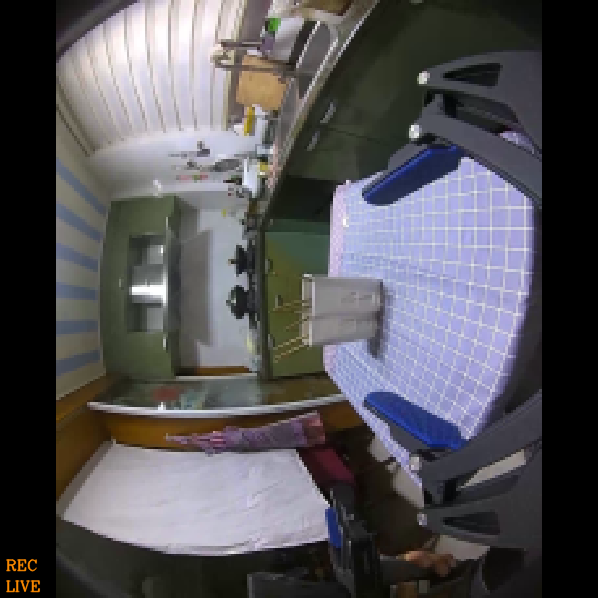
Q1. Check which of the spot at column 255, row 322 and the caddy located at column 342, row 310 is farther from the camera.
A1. The spot at column 255, row 322 is deeper.

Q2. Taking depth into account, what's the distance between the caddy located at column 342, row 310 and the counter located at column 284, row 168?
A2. It comes to 86.6 cm.

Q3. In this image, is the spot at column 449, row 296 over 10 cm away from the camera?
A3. Yep

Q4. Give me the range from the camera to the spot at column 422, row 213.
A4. Looks like 33.7 cm.

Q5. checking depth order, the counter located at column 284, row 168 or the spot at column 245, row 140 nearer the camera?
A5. The counter located at column 284, row 168.

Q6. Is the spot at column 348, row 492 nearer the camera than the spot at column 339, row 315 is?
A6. Yep

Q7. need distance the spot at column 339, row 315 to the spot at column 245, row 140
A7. 160.6 cm

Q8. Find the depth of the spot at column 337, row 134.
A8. Estimated at 74.3 cm.

